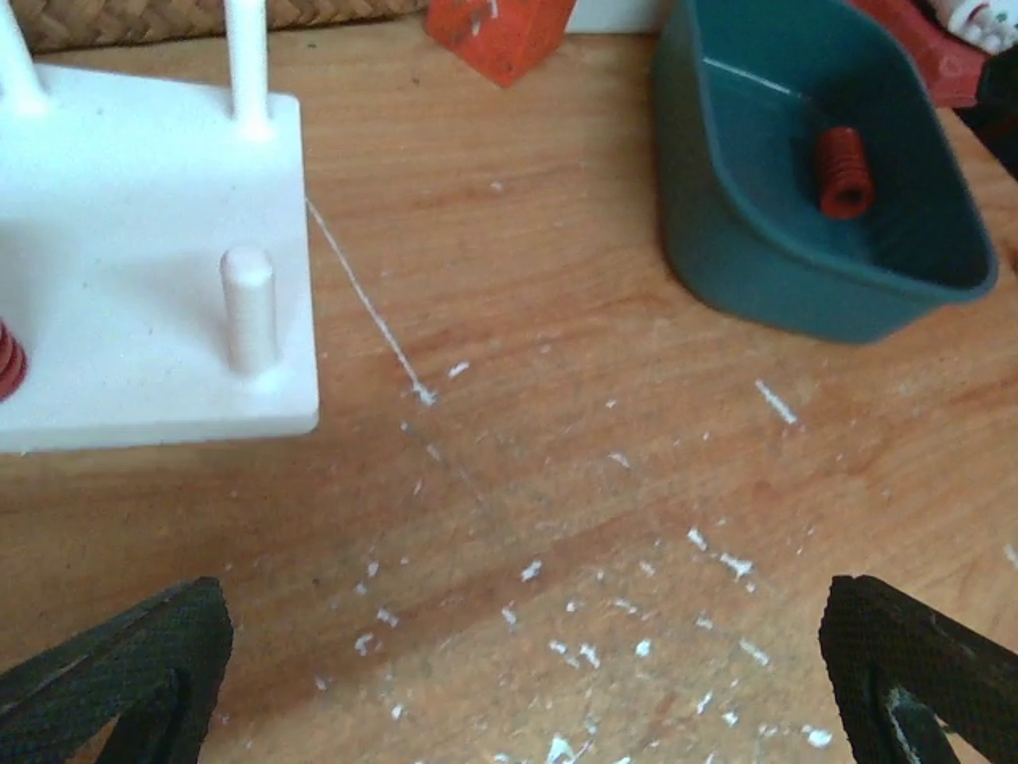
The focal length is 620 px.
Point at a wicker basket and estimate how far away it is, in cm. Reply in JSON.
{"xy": [143, 24], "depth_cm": 26.6}
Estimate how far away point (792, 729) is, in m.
0.23
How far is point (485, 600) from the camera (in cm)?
21.5
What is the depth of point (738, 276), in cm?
28.6
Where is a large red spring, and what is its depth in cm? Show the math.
Location: (839, 163)
Endpoints: (837, 127), (849, 218)
Size in pixels = sqrt((849 - 837)**2 + (218 - 127)**2) = 92 px
Physical size ~ 6.0 cm
Depth = focal length * physical size / size in pixels = 620 * 6.0 / 92 = 40.4 cm
